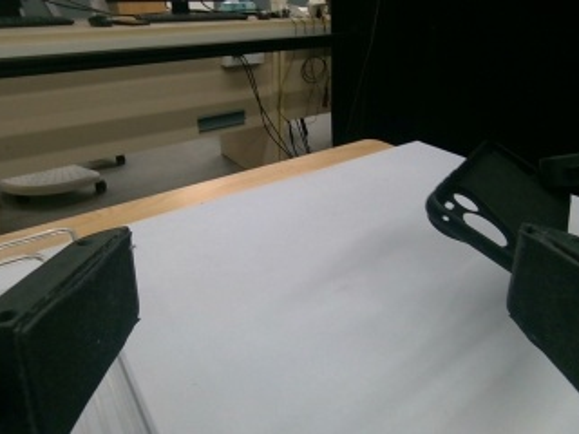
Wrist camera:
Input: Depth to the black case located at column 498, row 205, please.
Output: I'd estimate 0.260 m.
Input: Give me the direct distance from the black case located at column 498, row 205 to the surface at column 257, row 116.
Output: Approximately 1.505 m.
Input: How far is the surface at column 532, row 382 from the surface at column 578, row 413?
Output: Roughly 0.027 m.
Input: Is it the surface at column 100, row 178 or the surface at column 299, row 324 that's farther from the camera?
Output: The surface at column 100, row 178, I'd say.
